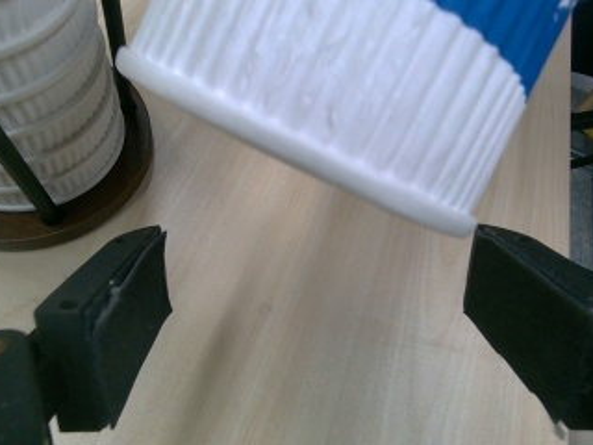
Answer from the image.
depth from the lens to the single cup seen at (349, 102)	7.4 cm
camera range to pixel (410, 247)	21.1 cm
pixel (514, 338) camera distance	7.5 cm
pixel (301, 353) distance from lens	17.4 cm
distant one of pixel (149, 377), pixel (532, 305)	Pixel (149, 377)
